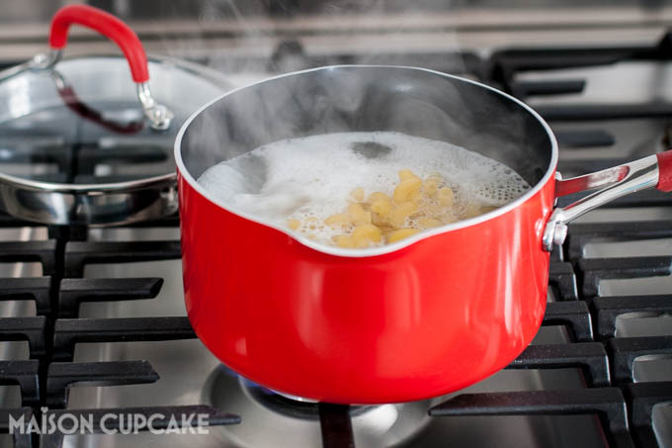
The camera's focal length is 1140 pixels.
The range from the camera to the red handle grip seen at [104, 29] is 26.5 inches.
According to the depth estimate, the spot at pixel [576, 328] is 22.6 inches from the camera.
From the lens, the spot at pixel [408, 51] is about 32.4 inches away.
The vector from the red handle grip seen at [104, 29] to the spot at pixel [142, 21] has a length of 5.8 inches.
